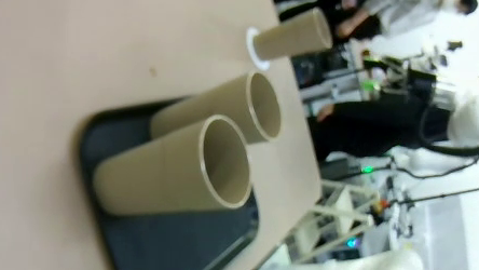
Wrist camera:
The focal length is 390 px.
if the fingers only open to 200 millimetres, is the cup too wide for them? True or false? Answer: False
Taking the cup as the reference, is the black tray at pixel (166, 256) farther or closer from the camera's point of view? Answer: Farther
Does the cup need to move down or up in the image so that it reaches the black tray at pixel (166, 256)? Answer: Down
